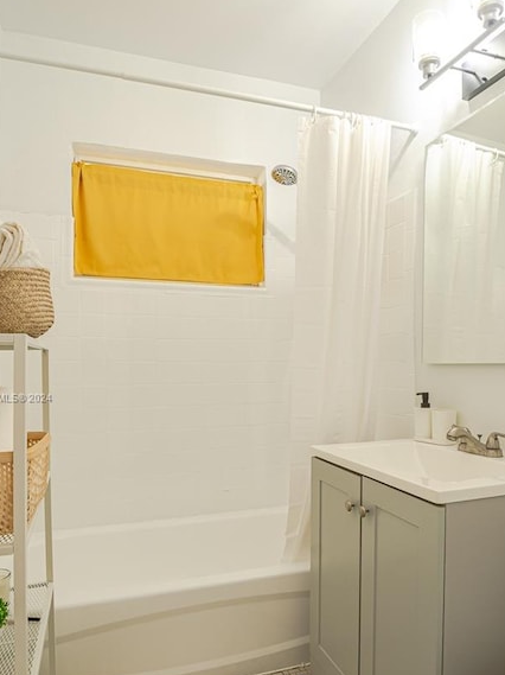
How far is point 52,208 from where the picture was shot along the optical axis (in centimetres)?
250

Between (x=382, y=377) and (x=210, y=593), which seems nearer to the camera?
(x=210, y=593)

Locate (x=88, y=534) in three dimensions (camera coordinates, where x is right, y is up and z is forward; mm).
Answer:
(-760, -917, 2329)

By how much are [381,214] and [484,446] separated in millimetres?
990

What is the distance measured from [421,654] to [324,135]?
175cm

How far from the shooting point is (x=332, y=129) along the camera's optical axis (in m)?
2.03

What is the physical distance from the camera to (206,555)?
247 centimetres

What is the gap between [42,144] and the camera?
2502 mm

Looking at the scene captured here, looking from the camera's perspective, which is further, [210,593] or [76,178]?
[76,178]

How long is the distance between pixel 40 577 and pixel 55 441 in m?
0.62

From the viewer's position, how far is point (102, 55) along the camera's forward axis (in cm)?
263

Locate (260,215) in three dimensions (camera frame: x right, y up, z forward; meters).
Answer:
(0.05, 0.63, 2.83)

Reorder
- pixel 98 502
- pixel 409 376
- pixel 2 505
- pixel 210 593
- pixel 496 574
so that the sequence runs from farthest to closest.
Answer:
1. pixel 98 502
2. pixel 409 376
3. pixel 210 593
4. pixel 496 574
5. pixel 2 505

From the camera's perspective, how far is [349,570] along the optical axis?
1429 millimetres

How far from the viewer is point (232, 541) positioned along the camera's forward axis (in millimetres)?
2523

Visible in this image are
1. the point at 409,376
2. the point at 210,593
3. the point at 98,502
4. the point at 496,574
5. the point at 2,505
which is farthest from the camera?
the point at 98,502

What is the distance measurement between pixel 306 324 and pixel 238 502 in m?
1.17

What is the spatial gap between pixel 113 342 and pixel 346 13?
1.75 metres

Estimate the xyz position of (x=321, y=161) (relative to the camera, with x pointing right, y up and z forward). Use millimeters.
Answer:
(266, 650, 2021)

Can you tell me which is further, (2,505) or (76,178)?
(76,178)

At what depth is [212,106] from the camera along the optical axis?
9.03ft

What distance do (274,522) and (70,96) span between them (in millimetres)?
2272

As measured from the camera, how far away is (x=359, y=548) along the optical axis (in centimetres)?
138
